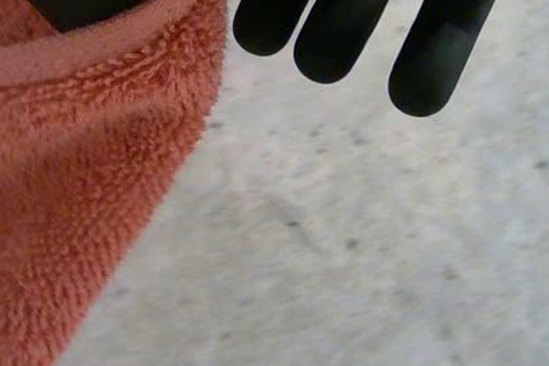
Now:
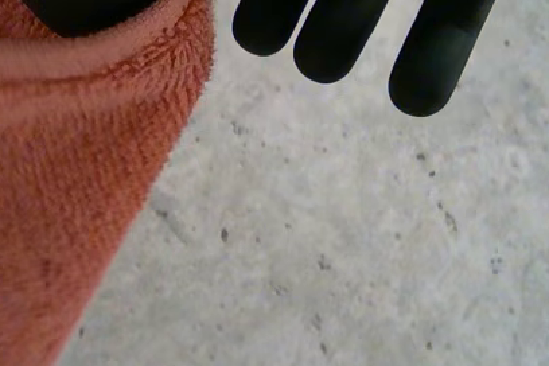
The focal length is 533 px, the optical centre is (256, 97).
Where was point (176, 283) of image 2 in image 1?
[308, 289]
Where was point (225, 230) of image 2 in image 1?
[351, 238]
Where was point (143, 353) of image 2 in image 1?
[281, 356]
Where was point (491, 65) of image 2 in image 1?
out of view
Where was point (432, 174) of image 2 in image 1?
out of view
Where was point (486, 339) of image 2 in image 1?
out of view
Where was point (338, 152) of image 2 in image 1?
[457, 161]
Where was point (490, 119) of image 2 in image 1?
out of view
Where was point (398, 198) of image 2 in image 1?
[520, 206]
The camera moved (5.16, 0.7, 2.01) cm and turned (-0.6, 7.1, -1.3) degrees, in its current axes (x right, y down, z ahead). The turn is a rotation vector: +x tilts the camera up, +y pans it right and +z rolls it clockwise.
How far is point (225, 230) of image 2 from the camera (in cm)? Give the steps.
In image 1: (351, 238)
Lens distortion: small
With the camera's turn undone = (351, 238) rotated by (0.6, -7.1, 1.3) degrees = (281, 231)
Shift in x = 281 - 225 = 56 px
Pixels from centre = 281 - 256 = 25 px
Depth = (focal length * move right - pixels from centre * move ahead) / shift = (533 * 5.16 - 25 * 2.01) / 56 = (2750.28 - 50.25) / 56 = 2700.03 / 56 = 48.2 cm
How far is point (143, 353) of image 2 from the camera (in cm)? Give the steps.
In image 1: (281, 356)
Lens distortion: small
With the camera's turn undone = (281, 356) rotated by (0.6, -7.1, 1.3) degrees = (209, 350)
Shift in x = 209 - 143 = 66 px
Pixels from centre = 209 - 256 = -47 px
Depth = (focal length * move right - pixels from centre * move ahead) / shift = (533 * 5.16 - (-47) * 2.01) / 66 = (2750.28 - (-94.47)) / 66 = 2844.75 / 66 = 43.1 cm
